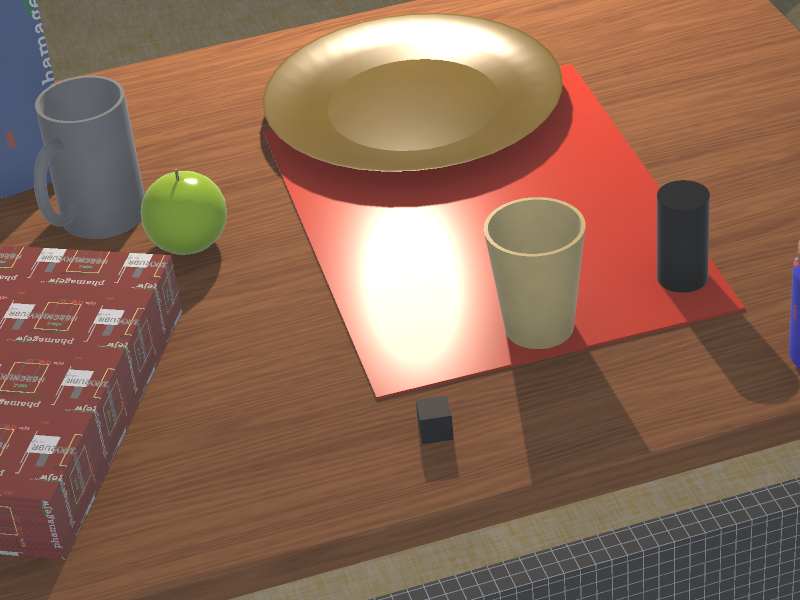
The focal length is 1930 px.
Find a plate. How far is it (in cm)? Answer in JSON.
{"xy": [412, 92], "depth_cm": 172.7}
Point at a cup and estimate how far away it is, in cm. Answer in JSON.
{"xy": [536, 278], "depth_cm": 138.1}
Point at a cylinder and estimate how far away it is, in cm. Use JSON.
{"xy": [683, 236], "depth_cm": 143.9}
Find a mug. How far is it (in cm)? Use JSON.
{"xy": [88, 158], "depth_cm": 154.9}
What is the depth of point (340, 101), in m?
1.724
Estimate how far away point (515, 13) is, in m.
1.837
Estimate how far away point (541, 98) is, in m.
1.678
